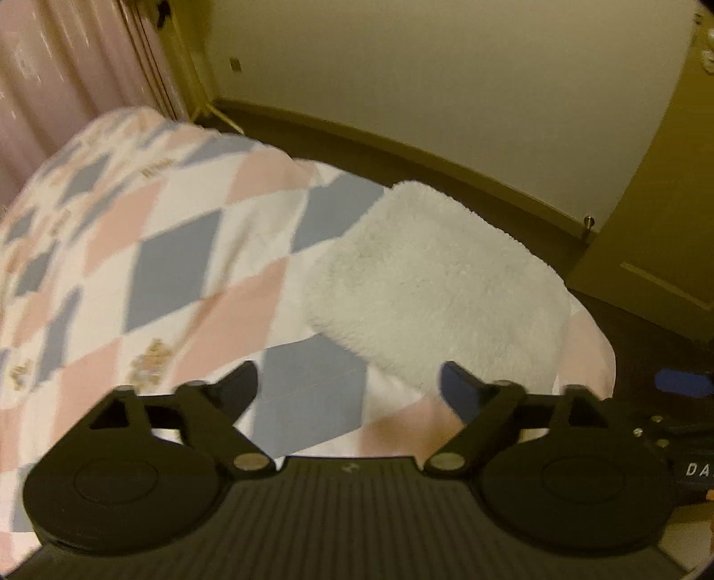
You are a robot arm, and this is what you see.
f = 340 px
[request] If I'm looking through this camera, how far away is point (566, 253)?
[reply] Point (566, 253) appears at a camera distance of 114.3 centimeters.
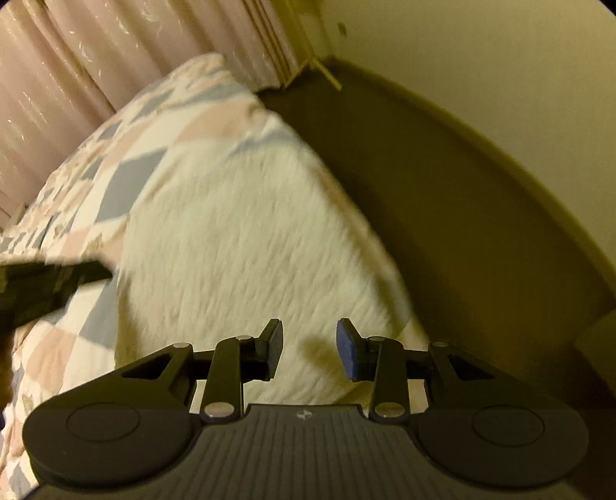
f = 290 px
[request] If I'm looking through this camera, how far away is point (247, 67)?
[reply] Point (247, 67) appears at a camera distance of 150.8 centimeters.
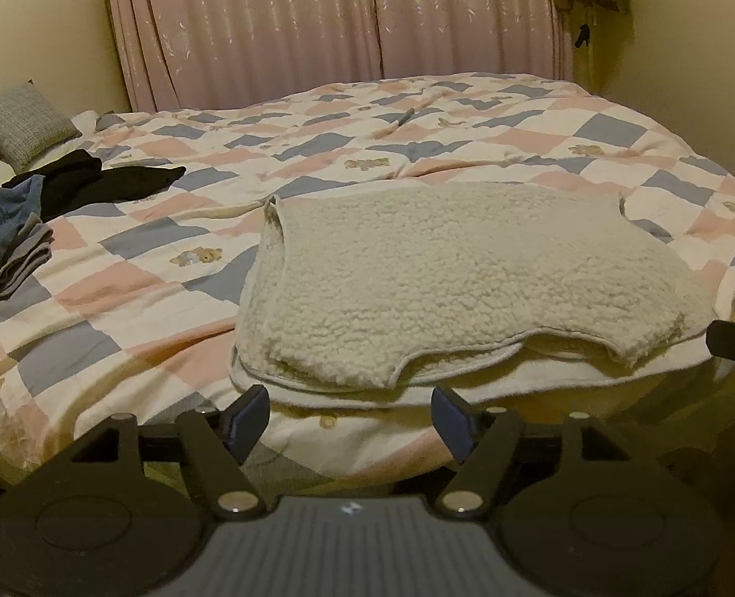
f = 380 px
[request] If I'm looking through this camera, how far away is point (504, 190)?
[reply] Point (504, 190) appears at a camera distance of 42.4 centimeters.
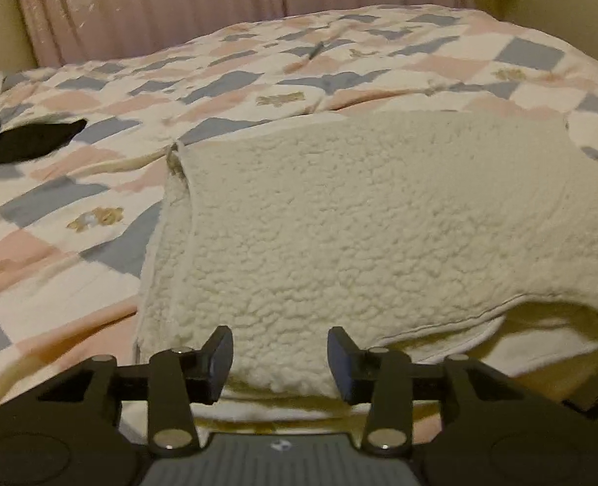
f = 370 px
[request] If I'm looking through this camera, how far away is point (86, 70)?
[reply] Point (86, 70) appears at a camera distance of 103.1 centimeters.
